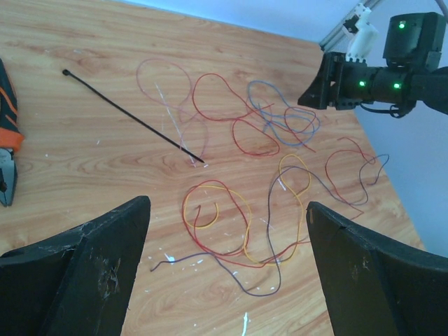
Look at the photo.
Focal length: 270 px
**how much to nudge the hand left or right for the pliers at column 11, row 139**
Left: 254 millimetres.

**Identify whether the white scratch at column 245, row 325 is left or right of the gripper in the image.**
Right.

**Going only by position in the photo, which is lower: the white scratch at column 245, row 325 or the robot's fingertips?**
The white scratch at column 245, row 325.

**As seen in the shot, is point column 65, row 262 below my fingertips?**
Yes.

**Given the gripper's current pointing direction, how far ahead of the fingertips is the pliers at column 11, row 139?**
141 millimetres.

